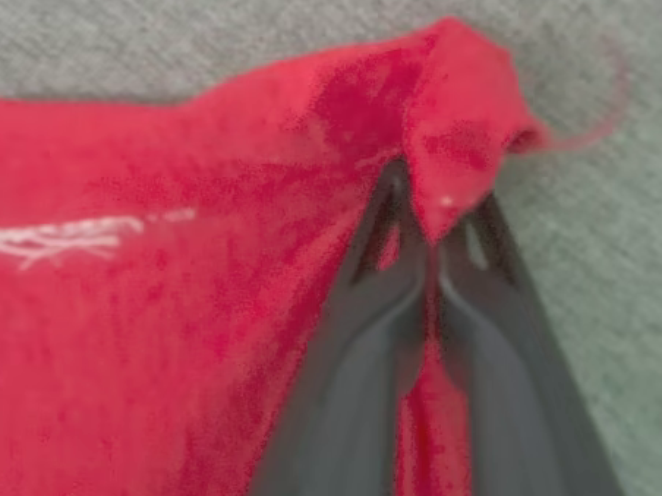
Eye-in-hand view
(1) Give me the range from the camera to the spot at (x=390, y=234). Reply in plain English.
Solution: Roughly 8.6 cm from the viewpoint.
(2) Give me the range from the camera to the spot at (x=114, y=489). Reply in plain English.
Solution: Roughly 10.2 cm from the viewpoint.
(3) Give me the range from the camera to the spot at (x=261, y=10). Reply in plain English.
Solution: Roughly 9.0 cm from the viewpoint.
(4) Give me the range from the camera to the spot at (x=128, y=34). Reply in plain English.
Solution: Roughly 9.3 cm from the viewpoint.
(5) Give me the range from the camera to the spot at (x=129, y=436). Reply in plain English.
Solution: Roughly 10.0 cm from the viewpoint.
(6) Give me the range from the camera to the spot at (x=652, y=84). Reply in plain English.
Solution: Roughly 8.8 cm from the viewpoint.
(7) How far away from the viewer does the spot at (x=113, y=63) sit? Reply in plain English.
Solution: Around 9.4 cm.
